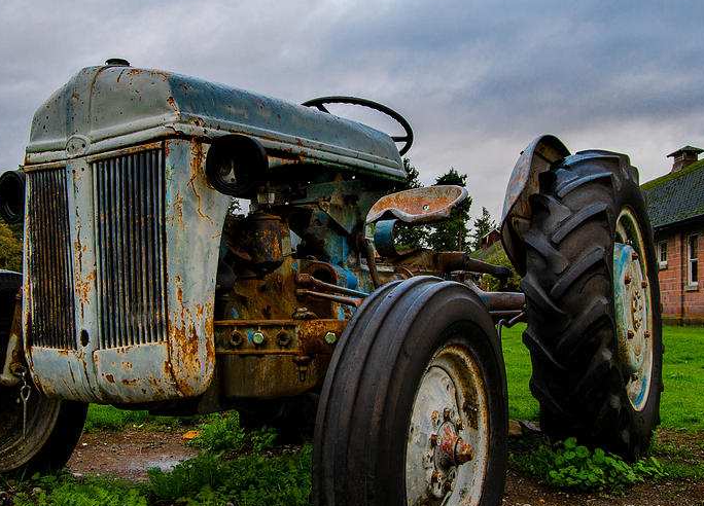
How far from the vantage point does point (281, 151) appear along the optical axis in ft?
10.2

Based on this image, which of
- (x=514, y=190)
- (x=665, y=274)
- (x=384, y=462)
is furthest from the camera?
(x=665, y=274)

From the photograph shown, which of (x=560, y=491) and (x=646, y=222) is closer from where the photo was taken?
(x=560, y=491)

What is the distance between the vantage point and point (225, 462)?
406 centimetres

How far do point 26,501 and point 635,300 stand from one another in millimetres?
3201

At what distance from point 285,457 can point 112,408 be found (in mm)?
2390

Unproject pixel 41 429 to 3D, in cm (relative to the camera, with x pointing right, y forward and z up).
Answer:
(-151, 357, -86)

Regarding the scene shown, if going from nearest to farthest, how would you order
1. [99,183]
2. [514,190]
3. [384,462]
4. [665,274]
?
[384,462] → [99,183] → [514,190] → [665,274]

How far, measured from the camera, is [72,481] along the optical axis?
11.4 ft

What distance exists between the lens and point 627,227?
14.1ft

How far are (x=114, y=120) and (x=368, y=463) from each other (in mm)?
1558

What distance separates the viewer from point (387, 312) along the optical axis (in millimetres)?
2288

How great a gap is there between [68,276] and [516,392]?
503 cm

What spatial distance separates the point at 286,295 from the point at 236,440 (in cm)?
166

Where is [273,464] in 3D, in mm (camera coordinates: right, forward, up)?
(-405, 3785, -1084)

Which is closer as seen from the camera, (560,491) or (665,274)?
(560,491)

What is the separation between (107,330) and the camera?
8.66ft

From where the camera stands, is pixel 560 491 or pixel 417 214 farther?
pixel 417 214

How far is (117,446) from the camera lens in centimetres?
465

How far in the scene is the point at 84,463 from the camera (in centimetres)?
416

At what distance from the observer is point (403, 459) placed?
2.16 meters

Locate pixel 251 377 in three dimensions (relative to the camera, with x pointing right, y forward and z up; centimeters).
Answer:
(-37, 274, -46)

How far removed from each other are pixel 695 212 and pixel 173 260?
2348 cm
